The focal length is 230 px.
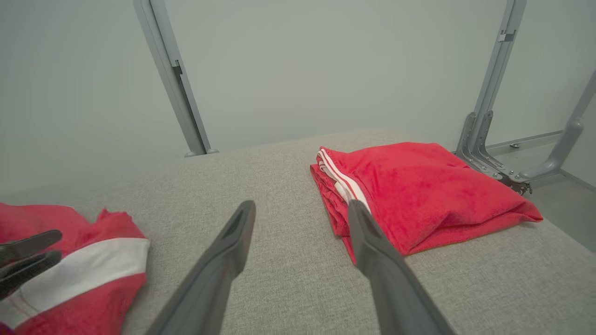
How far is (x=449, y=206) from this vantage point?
0.212 m

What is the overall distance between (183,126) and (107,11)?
31.7 cm

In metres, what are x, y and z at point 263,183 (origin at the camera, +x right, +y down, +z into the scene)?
(-0.046, -0.002, 0.316)

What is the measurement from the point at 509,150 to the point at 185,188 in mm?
1243

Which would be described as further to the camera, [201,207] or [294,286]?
[201,207]

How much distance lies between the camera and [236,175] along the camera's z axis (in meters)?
0.341

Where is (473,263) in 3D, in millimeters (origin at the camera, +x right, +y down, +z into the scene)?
(153, 68, 193)

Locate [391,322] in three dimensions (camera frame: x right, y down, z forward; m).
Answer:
(0.026, 0.037, 0.061)

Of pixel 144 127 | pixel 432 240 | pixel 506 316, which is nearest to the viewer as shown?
pixel 506 316

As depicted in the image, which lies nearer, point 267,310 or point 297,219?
point 267,310

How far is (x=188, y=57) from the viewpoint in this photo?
0.611m

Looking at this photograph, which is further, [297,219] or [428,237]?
[297,219]

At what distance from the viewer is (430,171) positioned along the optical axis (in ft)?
0.866

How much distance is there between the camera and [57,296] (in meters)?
0.149

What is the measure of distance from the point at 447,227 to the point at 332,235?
0.110m

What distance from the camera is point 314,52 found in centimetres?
66.0

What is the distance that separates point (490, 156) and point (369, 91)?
0.604 m

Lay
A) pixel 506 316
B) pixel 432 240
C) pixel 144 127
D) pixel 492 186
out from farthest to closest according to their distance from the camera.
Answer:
pixel 144 127 → pixel 492 186 → pixel 432 240 → pixel 506 316

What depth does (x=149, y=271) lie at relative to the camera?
0.689ft

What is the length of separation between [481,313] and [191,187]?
33.8 cm

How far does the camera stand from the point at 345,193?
250 millimetres

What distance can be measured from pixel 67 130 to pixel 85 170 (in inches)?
5.31

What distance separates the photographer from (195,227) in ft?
0.827
